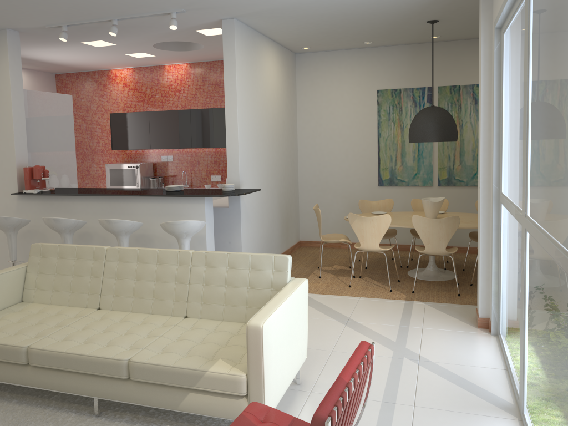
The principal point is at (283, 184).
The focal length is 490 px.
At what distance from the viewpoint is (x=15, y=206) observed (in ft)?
20.0

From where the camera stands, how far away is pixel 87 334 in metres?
3.43

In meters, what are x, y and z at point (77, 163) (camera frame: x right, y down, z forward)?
(-4.00, -0.39, 9.53)

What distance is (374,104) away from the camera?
7.70m

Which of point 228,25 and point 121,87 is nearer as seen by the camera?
point 228,25

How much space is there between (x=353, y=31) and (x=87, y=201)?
400cm

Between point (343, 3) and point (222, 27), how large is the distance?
168 centimetres

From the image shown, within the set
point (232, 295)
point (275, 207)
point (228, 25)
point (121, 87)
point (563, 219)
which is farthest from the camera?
point (121, 87)

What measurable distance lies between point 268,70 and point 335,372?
14.1ft

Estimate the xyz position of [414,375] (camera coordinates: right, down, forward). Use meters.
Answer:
(0.97, 1.42, 3.64)

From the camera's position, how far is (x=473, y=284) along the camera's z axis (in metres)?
5.86

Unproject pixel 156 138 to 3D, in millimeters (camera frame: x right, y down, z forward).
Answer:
(-2214, -793, 8541)

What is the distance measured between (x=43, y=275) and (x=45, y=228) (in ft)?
6.68

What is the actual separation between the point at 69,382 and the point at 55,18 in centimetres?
409

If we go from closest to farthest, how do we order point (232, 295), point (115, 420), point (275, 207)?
1. point (115, 420)
2. point (232, 295)
3. point (275, 207)

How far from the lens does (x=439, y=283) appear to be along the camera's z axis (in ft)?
19.5

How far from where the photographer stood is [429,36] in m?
6.96

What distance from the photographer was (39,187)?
6.08 metres

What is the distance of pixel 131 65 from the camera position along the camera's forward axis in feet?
28.8

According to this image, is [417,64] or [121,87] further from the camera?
[121,87]

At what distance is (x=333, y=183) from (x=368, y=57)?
2063 mm

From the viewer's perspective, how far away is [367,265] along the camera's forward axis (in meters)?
6.88

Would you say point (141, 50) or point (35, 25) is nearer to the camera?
point (35, 25)
